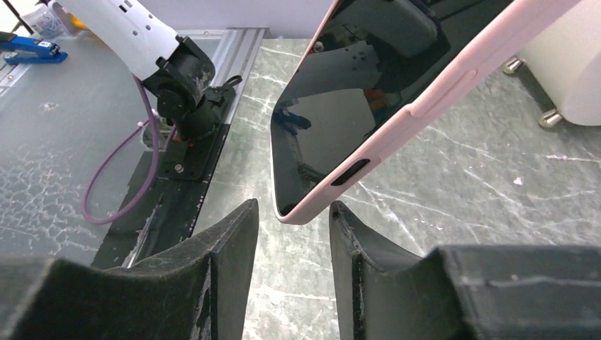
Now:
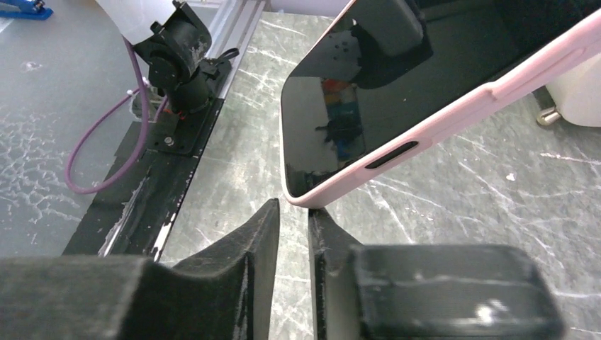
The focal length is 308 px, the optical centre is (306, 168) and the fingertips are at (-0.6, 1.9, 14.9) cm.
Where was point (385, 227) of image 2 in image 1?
[395, 239]
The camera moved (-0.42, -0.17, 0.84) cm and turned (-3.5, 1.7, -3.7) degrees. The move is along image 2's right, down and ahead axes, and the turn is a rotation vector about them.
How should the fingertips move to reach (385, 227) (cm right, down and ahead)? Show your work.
Same point in image 1: (395, 239)
Lens distortion: small
Corrected for the turn = (395, 239) rotated by (3.5, -1.7, 3.7) degrees = (380, 224)
Parallax in x = 380 - 385 = -5 px, too small to triangulate
Estimated depth ≈ 38.6 cm
Right of the camera = (x - centre x) * depth / focal length = (385 - 306) * 38.6 / 308 = 9.9 cm
Down from the camera = (y - centre y) * depth / focal length = (227 - 168) * 38.6 / 308 = 7.4 cm
Offset = (right, down, depth) - fingertips = (9.9, 7.4, 38.6) - (-0.6, 1.9, 14.9) = (10.5, 5.5, 23.7) cm
Between the fingers? no
